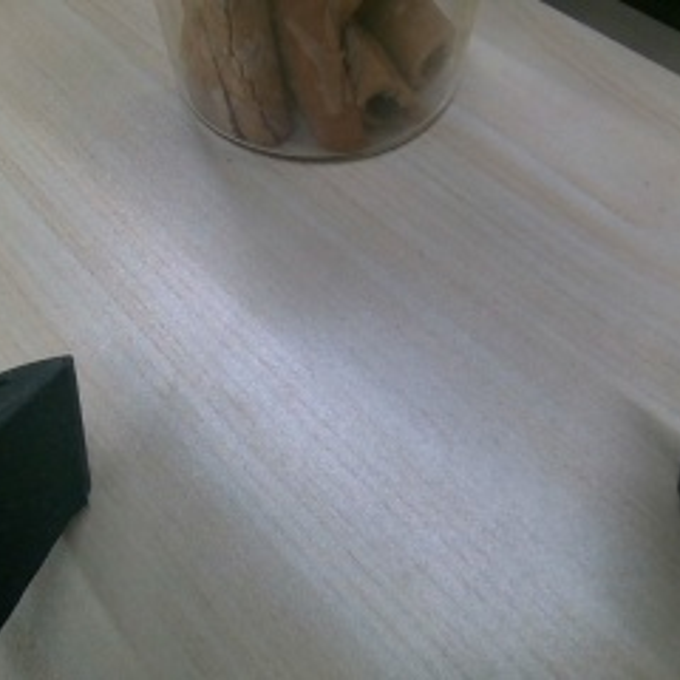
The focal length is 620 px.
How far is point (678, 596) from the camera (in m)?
0.089
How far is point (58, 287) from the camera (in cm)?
11.3
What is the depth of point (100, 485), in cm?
9.7
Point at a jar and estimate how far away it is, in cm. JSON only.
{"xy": [318, 77], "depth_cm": 11.1}
